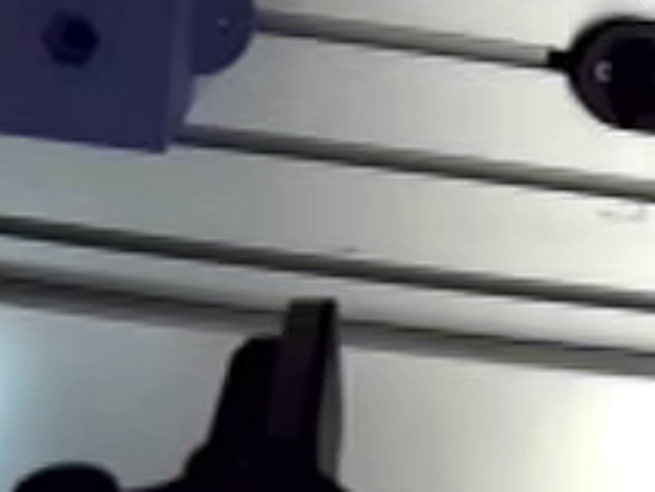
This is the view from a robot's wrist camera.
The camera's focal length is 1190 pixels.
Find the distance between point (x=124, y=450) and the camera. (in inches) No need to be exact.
21

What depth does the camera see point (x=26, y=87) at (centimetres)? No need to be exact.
41

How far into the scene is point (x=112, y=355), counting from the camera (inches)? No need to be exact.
20

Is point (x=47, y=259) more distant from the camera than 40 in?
Nope.

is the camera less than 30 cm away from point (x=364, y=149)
Nope.

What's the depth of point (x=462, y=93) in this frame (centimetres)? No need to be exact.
47

